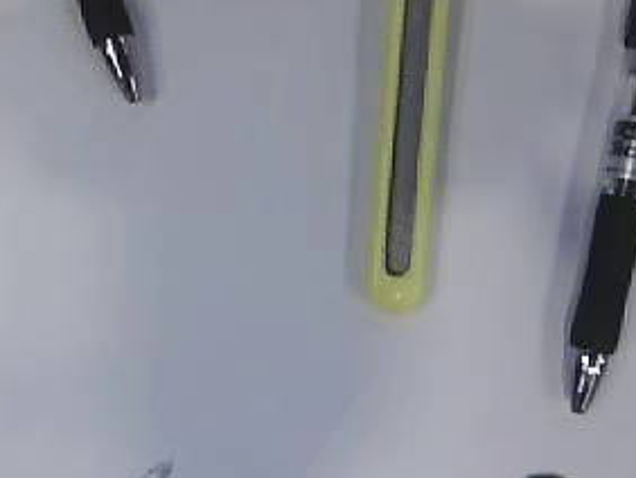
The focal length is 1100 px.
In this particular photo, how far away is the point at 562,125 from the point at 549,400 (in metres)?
0.069

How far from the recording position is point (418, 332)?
28.2cm

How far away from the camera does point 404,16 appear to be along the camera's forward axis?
27.3 centimetres

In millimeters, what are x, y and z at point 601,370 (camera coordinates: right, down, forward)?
(68, 32, 273)

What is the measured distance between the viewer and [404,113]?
0.274 meters

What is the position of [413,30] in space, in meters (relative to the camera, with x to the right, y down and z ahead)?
(0.023, -0.050, 0.272)

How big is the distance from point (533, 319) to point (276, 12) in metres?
0.101

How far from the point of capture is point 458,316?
0.282 metres

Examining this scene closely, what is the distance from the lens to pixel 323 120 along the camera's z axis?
28.2 cm

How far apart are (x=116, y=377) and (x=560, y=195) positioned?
12.2 cm

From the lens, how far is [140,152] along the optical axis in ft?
0.931

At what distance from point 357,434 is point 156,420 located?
52 millimetres

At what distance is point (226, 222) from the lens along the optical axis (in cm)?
28.3

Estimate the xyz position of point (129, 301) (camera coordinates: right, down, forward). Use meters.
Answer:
(-0.049, 0.016, 0.285)

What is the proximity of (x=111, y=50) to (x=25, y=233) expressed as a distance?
0.053m

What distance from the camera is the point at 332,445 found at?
284 mm

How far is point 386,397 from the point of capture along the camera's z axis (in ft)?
0.929

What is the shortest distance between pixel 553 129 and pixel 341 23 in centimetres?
5.9
